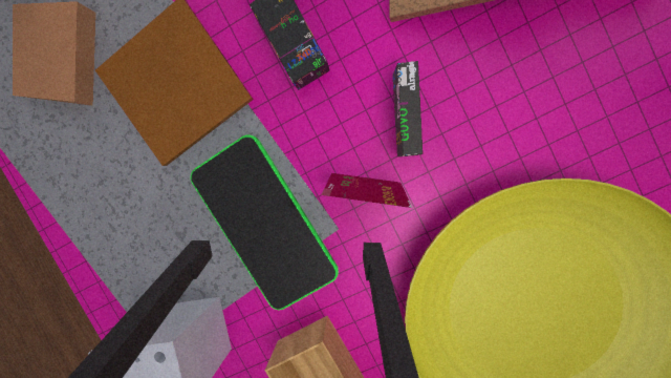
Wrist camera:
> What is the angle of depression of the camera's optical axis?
83 deg
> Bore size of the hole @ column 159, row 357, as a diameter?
0.9 cm
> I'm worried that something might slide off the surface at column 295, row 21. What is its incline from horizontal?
0 deg
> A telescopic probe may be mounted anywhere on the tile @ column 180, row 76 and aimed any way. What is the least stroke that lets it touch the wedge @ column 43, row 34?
0.7 cm
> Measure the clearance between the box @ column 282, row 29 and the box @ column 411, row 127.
5.4 cm
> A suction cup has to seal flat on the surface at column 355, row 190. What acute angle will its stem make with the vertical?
77 deg
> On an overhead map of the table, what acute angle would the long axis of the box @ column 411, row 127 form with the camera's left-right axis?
85 deg
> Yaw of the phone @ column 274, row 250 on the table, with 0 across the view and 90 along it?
58 deg
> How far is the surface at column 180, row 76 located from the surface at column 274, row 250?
17.6 cm
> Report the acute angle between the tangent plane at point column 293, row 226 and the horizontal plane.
0 deg
